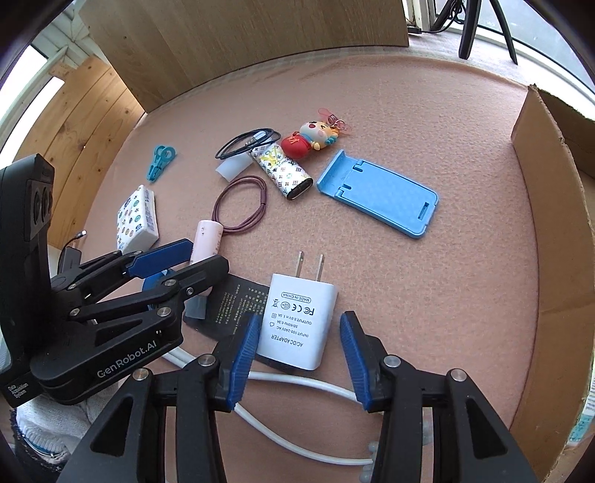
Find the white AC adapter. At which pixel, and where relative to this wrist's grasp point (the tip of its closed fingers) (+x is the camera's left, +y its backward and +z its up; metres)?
[297, 319], offset (0.002, 0.015, 0.005)

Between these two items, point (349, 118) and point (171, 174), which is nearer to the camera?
point (349, 118)

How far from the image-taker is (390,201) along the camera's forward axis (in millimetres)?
135

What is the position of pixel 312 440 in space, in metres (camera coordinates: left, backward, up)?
(-0.009, -0.112, -0.116)

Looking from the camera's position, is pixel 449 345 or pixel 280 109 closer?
pixel 449 345

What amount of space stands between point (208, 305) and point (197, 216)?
83 millimetres

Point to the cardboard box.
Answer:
(550,207)

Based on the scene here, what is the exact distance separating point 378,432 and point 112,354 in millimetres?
144

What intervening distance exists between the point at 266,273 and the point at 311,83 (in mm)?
215

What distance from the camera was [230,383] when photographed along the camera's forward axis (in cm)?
6.8

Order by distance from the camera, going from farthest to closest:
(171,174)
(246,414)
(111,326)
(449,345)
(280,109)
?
1. (171,174)
2. (280,109)
3. (246,414)
4. (449,345)
5. (111,326)

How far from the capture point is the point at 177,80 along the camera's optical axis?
0.301m

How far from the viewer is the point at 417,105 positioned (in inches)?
6.01

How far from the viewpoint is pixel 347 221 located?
14.6cm

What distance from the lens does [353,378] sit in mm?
83

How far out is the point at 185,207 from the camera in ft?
0.668

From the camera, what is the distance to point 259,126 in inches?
7.95

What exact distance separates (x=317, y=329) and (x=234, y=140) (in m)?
0.196

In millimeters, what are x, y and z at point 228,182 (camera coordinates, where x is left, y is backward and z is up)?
(63, -192, 68)
